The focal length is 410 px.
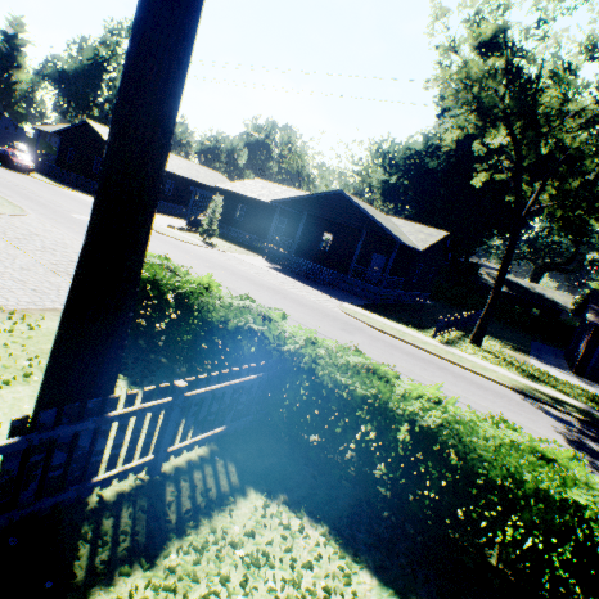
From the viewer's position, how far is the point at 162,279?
831cm

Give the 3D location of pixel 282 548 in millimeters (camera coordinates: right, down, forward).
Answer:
(-219, 2873, 4888)

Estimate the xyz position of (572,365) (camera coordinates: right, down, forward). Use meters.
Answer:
(17.88, 4.30, 28.82)

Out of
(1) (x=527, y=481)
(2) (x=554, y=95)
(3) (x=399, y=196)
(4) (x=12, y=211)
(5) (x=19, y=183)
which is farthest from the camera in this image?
(3) (x=399, y=196)

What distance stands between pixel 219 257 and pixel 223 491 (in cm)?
2070

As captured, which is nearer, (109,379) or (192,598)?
(192,598)

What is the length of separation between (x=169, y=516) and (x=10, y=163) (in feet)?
135

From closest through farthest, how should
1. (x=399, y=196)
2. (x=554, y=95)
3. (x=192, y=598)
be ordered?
(x=192, y=598) < (x=554, y=95) < (x=399, y=196)

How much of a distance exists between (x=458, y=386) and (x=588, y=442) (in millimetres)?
3881

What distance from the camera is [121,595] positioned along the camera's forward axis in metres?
3.65

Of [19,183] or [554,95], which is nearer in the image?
[554,95]

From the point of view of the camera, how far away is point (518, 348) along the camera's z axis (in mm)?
31024

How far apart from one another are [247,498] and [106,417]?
2.32m

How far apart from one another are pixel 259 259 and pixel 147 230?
27633 mm

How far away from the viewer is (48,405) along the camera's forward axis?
4166mm

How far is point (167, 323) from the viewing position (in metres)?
8.21

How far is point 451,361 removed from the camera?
18.2m

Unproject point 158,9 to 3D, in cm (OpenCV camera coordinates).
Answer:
(-125, -256, 345)

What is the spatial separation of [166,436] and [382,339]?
45.9 feet

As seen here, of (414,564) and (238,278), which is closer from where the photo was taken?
(414,564)

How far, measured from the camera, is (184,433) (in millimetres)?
5538

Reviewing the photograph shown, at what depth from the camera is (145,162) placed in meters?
3.85

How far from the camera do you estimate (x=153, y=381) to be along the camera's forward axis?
24.7 feet
